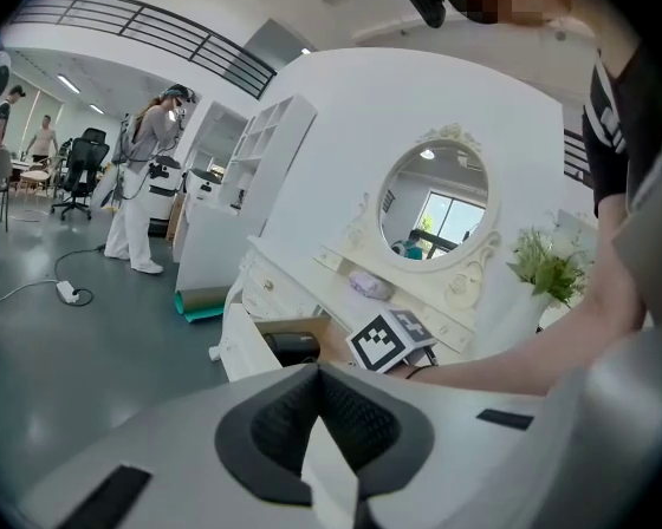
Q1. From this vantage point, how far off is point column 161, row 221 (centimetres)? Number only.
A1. 180

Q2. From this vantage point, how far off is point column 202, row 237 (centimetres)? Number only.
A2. 114

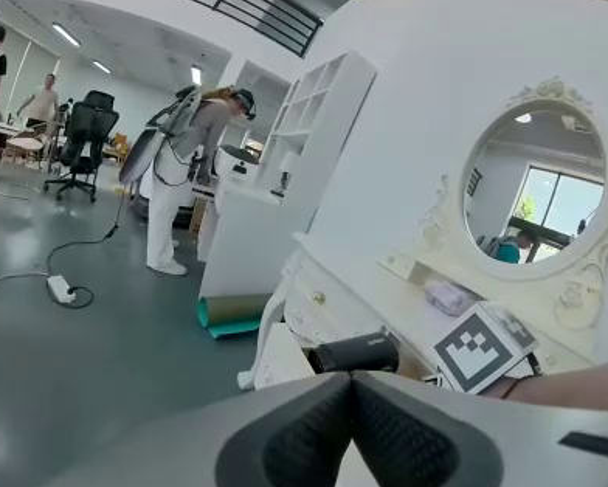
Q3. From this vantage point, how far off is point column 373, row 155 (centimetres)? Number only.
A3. 122

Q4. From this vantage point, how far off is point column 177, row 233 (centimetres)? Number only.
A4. 244

